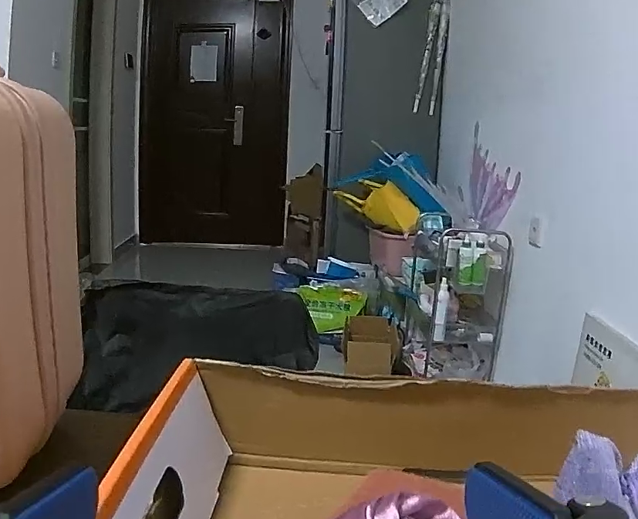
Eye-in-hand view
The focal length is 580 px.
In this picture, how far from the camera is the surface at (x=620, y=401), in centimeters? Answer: 32.9cm or so.
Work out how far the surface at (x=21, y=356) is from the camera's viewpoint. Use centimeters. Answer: The camera is 27.4cm from the surface at (x=21, y=356).
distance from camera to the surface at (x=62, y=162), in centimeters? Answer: 32.7cm.
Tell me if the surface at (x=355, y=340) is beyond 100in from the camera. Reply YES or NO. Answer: NO
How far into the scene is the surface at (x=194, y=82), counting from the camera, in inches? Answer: Estimated at 173.2in.
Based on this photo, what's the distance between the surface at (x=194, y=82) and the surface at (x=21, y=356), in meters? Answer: Roughly 4.457m in a straight line.
